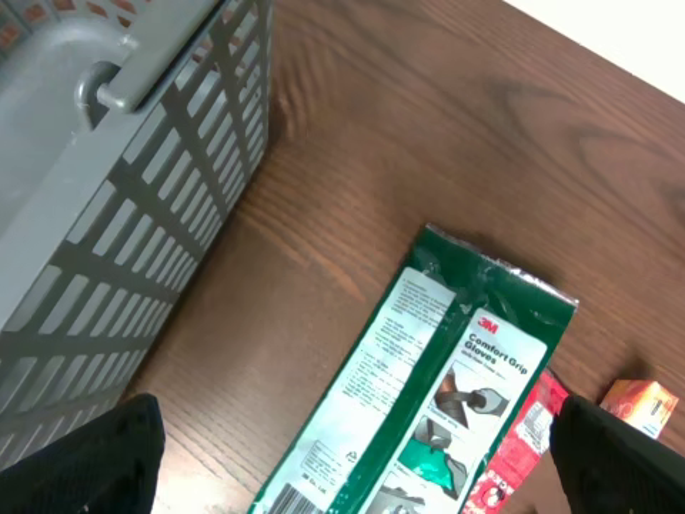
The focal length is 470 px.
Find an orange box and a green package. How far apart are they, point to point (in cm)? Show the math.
Orange box: pixel (641, 401), depth ≈ 35.5 cm
Green package: pixel (410, 421), depth ≈ 35.3 cm
Offset across the image ≈ 18.0 cm
Depth offset = 35.5 − 35.3 = 0.2 cm
Distance = √(offset across the image² + depth offset²) = √(18.0² + 0.2²) = 18.0 cm
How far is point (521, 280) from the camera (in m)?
0.38
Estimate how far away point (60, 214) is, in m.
0.16
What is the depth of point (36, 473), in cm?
6.4
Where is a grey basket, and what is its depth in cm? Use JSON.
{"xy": [10, 107], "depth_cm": 40.0}
